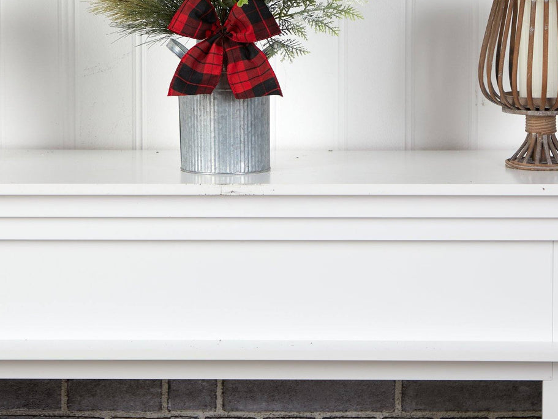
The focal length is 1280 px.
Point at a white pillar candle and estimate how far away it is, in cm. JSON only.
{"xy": [540, 54], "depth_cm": 176.0}
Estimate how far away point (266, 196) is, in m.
1.69
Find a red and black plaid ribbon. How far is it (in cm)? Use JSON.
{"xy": [223, 49], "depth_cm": 172.4}
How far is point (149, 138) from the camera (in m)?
2.02
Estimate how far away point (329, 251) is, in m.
1.71
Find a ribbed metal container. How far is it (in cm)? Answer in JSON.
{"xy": [224, 132], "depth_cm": 175.5}
